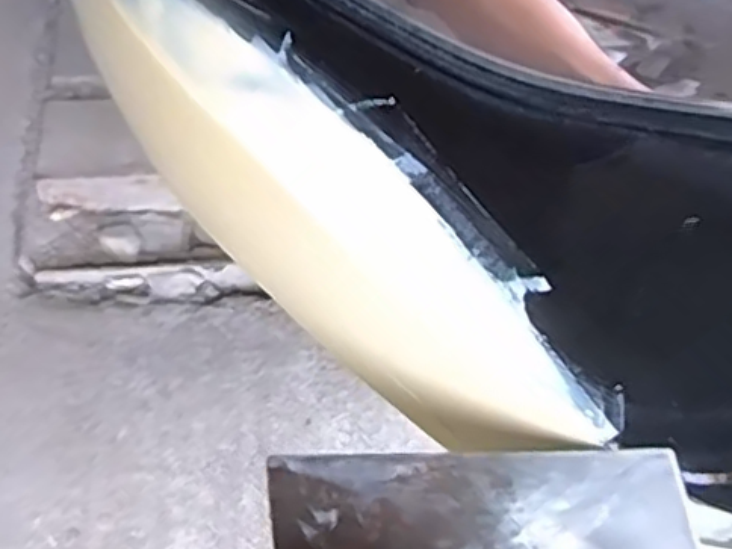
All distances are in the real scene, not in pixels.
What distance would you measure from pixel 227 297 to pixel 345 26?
1.668 ft

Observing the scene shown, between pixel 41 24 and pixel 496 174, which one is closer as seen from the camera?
pixel 496 174

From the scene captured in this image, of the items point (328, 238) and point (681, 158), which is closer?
point (681, 158)

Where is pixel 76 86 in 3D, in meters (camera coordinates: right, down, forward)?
(-0.284, -0.184, 0.812)

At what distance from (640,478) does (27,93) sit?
2.433ft

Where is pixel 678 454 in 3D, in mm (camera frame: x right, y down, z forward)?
(81, 47, 234)

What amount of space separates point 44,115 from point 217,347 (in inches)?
11.63

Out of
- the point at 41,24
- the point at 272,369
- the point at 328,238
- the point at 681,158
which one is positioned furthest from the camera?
the point at 41,24

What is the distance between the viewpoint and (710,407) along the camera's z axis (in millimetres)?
230

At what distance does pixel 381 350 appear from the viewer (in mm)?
285

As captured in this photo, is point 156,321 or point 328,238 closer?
point 328,238

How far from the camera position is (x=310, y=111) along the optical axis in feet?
0.85

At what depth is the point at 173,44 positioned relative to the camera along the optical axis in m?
0.28

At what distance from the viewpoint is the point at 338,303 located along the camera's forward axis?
0.951 ft

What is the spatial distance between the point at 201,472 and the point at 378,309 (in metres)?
0.42

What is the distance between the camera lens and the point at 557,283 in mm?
240

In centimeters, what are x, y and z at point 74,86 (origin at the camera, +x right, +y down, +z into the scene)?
(-28.5, -18.4, 81.3)

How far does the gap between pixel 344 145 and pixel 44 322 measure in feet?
1.69

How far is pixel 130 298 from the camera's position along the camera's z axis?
71.6cm

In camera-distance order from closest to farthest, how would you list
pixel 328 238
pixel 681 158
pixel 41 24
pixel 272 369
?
pixel 681 158 < pixel 328 238 < pixel 272 369 < pixel 41 24

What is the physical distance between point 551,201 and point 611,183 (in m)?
0.02

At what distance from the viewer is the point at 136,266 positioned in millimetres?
737

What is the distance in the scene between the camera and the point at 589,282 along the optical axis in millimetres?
237
